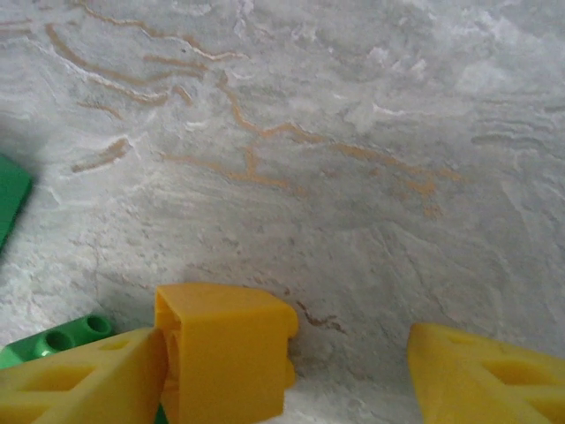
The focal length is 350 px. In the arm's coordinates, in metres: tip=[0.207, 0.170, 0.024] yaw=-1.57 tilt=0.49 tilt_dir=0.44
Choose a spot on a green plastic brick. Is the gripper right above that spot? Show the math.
Green plastic brick: at (14, 178)
Spot straight below the gripper: (287, 343)
Offset right in the picture: about -0.090 m
Offset up in the picture: about 0.048 m
Picture right, in the arm's axes = (cos(yaw), sin(yaw)) = (cos(-1.57), sin(-1.57)) = (0.001, -1.000)
Picture up, in the arm's axes = (-sin(yaw), cos(yaw)) = (1.000, 0.001)
Move = offset right * picture right + offset up * picture up = -0.090 * (0.001, -1.000) + 0.048 * (1.000, 0.001) = (0.048, 0.090) m
New position = tip + move = (0.207, 0.170) + (0.048, 0.090) = (0.255, 0.260) m
Distance to move = sqrt(0.048^2 + 0.090^2) = 0.102 m
Lined up (within 0.02 m)? 0.102 >= 0.02, so no
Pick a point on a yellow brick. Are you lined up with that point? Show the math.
Yellow brick: at (228, 333)
Spot straight below the gripper: (287, 343)
Offset right in the picture: about -0.011 m
Offset up in the picture: about 0.006 m
Picture right, in the arm's axes = (cos(yaw), sin(yaw)) = (cos(-1.57), sin(-1.57)) = (0.001, -1.000)
Picture up, in the arm's axes = (-sin(yaw), cos(yaw)) = (1.000, 0.001)
Move = offset right * picture right + offset up * picture up = -0.011 * (0.001, -1.000) + 0.006 * (1.000, 0.001) = (0.006, 0.011) m
New position = tip + move = (0.207, 0.170) + (0.006, 0.011) = (0.213, 0.181) m
Distance to move = sqrt(0.006^2 + 0.011^2) = 0.013 m
Lined up (within 0.02 m)? 0.013 < 0.02, so yes
